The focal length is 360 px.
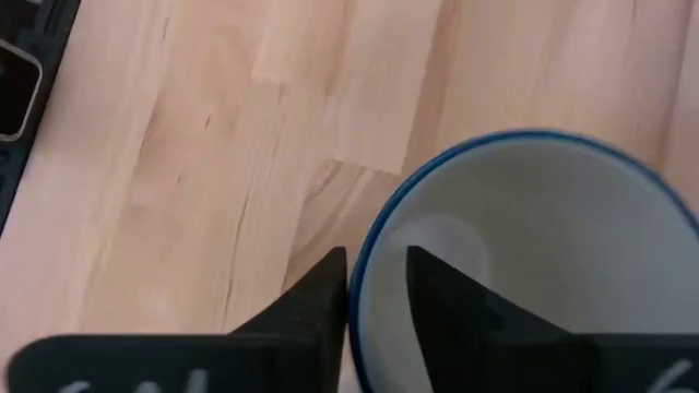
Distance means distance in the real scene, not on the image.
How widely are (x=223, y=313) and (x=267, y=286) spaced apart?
26 mm

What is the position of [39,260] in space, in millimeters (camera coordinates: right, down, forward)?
(-160, 31, 184)

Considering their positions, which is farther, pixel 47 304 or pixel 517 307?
pixel 47 304

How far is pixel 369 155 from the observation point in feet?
0.627

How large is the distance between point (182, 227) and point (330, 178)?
0.267ft

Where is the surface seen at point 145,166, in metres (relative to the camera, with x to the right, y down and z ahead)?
(-0.107, -0.018, 0.189)

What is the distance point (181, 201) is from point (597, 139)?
8.97 inches

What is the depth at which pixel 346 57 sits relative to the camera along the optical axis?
196mm

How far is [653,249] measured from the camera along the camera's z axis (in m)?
0.095

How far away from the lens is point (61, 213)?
0.611 ft

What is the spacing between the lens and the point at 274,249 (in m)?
0.186

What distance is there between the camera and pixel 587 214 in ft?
0.361

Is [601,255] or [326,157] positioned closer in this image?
[601,255]

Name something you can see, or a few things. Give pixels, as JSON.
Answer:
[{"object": "mug", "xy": [524, 272]}]

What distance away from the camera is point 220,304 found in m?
0.183

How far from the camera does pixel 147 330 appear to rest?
0.182 meters

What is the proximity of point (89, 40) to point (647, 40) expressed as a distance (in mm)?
311

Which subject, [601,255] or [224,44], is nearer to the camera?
[601,255]
